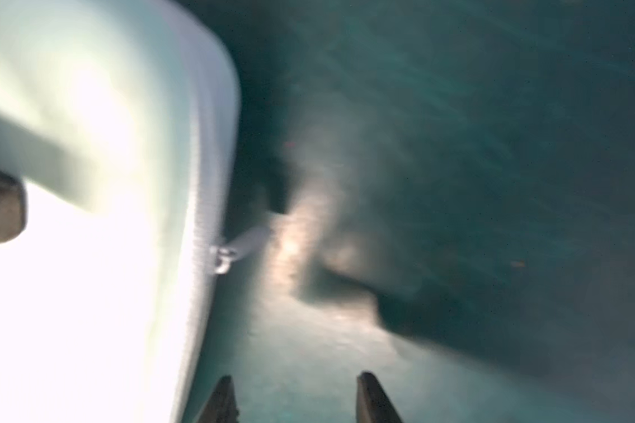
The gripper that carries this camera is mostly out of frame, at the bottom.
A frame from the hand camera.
forward gap from the fingertips along the approach axis to the sleeve at pixel x=75, y=221: 17 millimeters.
L/R offset from the jaws to the sleeve at pixel x=75, y=221: 53 millimeters left.
